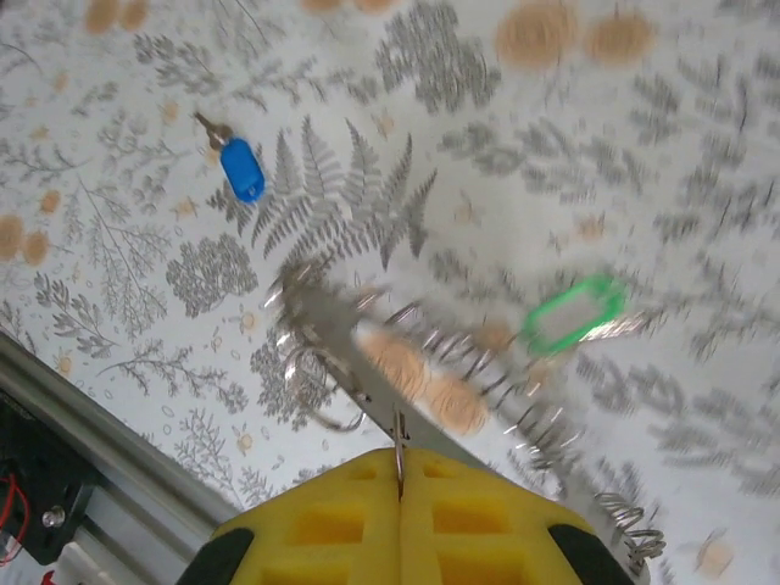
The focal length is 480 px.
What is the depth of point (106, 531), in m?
0.312
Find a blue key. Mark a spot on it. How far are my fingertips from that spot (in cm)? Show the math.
Where the fingertips would meet: at (399, 473), depth ≈ 9.3 cm
Blue key: at (241, 170), depth ≈ 30.5 cm
Ahead = object depth - fingertip depth = 30.5 - 9.3 = 21.2 cm
Right of the fingertips ≈ -9.9 cm
Down from the fingertips ≈ -11.4 cm
Total distance = √(ahead² + right² + down²) = √(21.2² + (-9.9)² + (-11.4)²) = 26.0 cm
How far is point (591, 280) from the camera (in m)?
0.224
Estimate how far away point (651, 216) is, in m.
0.218
